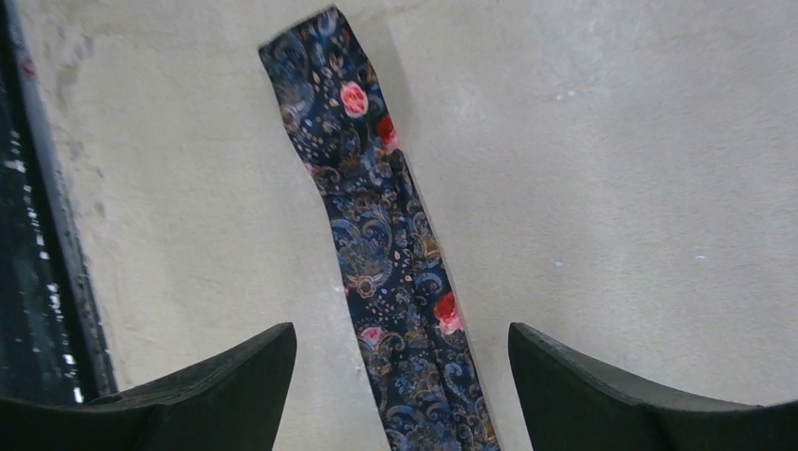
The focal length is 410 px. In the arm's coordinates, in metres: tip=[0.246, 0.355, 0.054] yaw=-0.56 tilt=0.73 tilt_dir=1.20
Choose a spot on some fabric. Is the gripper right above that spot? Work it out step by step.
Fabric: pixel (339, 127)
Where the gripper would land: (413, 310)
Error right in the picture ≈ -0.025 m
Error up in the picture ≈ 0.076 m
Picture right, in the arm's axes = (cos(yaw), sin(yaw)) = (cos(-0.56), sin(-0.56)) = (0.847, -0.531)
Picture up, in the arm's axes = (-sin(yaw), cos(yaw)) = (0.531, 0.847)
Move = error right × picture right + error up × picture up = -0.025 × (0.847, -0.531) + 0.076 × (0.531, 0.847) = (0.019, 0.078) m
New position = tip + move = (0.246, 0.355) + (0.019, 0.078) = (0.265, 0.433) m
Length of the move = √(0.019² + 0.078²) = 0.080 m
Lined up (within 0.02 m)? 0.080 ≥ 0.02, so no
